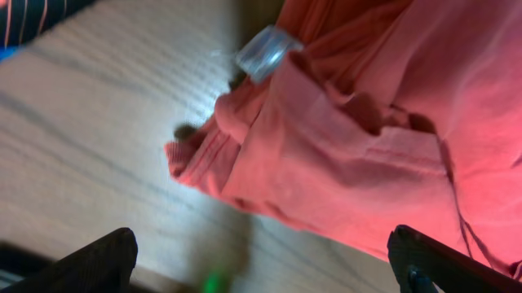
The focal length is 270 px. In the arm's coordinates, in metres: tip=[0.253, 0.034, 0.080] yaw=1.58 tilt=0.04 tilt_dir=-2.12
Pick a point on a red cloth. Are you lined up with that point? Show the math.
Red cloth: pixel (364, 146)
Where the gripper would land: (264, 171)
Offset right in the picture ≈ 0.044 m
Offset up in the picture ≈ 0.024 m
Picture right, in the arm's axes = (cos(yaw), sin(yaw)) = (cos(1.58), sin(1.58)) = (-0.009, 1.000)
Picture up, in the arm's axes = (-sin(yaw), cos(yaw)) = (-1.000, -0.009)
Move = offset right × picture right + offset up × picture up = 0.044 × (-0.009, 1.000) + 0.024 × (-1.000, -0.009) = (-0.024, 0.044) m
Goal = tip + move = (0.253, 0.034) + (-0.024, 0.044) = (0.229, 0.078) m
Length of the move = √((-0.024)² + 0.044²) = 0.050 m
Lined up (within 0.02 m)? 0.050 ≥ 0.02, so no
